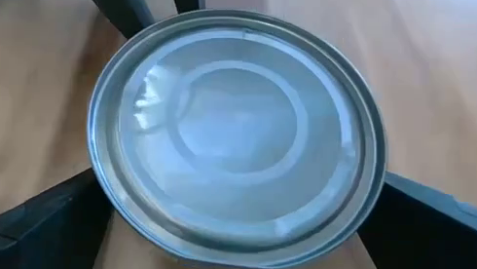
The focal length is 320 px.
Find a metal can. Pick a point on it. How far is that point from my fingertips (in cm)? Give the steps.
Where the fingertips would meet: pixel (233, 174), depth ~ 10.9 cm
Metal can: pixel (239, 134), depth ~ 8.4 cm
Ahead = object depth - fingertip depth = 8.4 - 10.9 = -2.5 cm
Right of the fingertips ~ -0.1 cm
Down from the fingertips ~ -1.5 cm
Distance = sqrt(ahead**2 + right**2 + down**2) = sqrt((-2.5)**2 + (-0.1)**2 + (-1.5)**2) = 2.9 cm
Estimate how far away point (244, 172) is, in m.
0.080
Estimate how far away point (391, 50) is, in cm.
15.2
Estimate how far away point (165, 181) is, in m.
0.078
